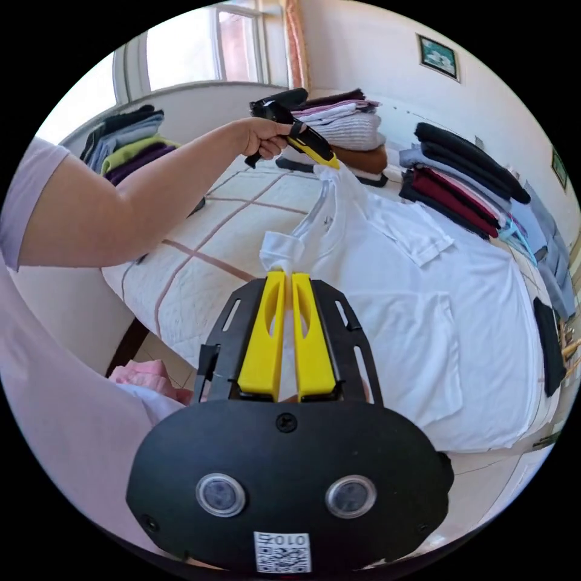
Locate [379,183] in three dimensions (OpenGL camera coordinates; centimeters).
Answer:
(31.9, 40.6, -47.7)

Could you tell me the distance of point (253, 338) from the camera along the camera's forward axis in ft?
0.252

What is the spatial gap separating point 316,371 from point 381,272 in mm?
279

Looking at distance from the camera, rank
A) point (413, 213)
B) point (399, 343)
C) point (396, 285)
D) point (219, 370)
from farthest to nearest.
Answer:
point (413, 213)
point (396, 285)
point (399, 343)
point (219, 370)

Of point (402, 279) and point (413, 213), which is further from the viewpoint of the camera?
point (413, 213)

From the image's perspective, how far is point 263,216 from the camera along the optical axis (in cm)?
37.8

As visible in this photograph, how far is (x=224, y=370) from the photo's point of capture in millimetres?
64

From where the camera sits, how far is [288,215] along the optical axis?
1.273ft

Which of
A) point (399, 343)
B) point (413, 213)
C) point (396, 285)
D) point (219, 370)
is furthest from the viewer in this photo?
point (413, 213)

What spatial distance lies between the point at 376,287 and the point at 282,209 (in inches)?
11.85

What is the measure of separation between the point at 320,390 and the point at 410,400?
22.8cm

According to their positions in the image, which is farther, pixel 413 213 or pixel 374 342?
pixel 413 213

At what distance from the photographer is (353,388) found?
5.8 cm

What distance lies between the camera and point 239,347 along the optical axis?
2.84 inches

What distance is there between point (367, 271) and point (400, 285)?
0.067 metres

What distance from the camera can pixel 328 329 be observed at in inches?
3.19

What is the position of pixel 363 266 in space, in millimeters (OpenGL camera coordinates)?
(134, 55, -290)

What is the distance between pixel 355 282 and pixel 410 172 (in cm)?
71.3

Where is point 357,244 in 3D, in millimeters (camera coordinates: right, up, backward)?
(137, 105, -319)

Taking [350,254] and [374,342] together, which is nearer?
[374,342]

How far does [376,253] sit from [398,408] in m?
0.276

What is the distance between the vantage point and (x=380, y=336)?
0.228 metres

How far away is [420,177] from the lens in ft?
1.278
